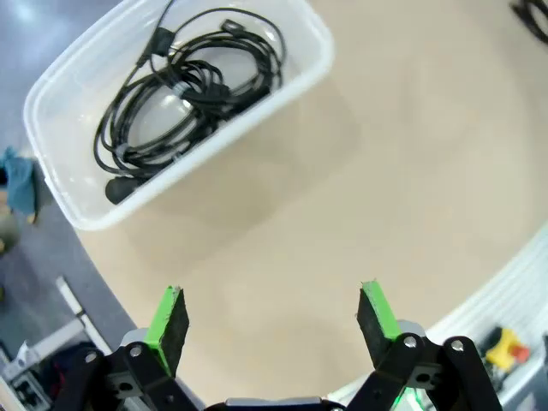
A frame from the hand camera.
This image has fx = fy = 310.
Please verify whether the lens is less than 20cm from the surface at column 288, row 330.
no
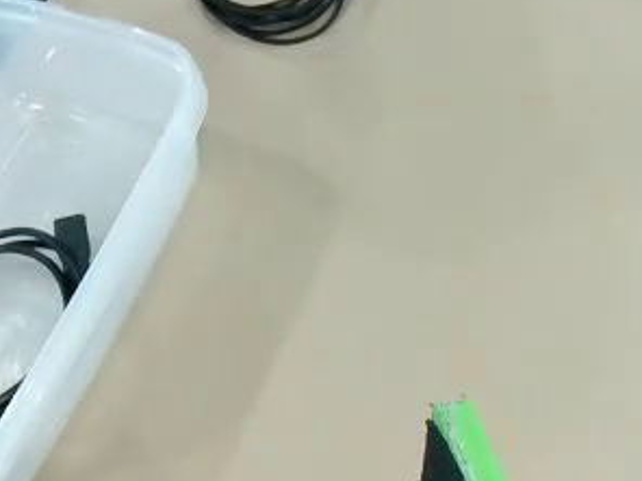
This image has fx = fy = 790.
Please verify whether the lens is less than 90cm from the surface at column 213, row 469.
yes
